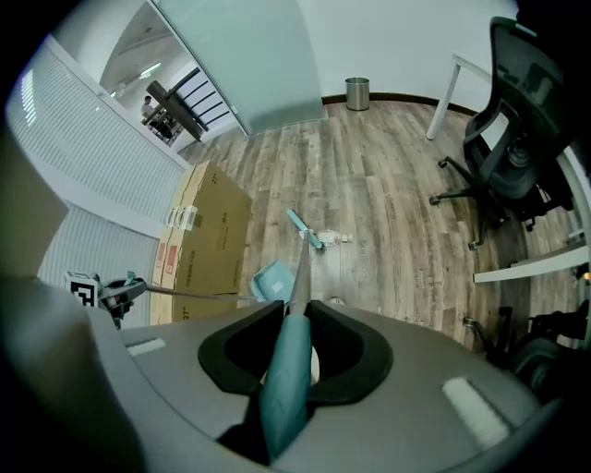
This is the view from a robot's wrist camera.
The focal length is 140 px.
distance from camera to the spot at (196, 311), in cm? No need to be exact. The spot at (196, 311) sits about 51 cm away.
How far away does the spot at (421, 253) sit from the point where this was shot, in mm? Roughly 612 mm.
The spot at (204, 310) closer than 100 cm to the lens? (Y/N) Y
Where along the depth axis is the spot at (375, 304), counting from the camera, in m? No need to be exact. 0.61 m from the camera.
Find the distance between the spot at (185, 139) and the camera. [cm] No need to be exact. I'd say 192 cm.
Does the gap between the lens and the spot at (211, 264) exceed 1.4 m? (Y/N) N
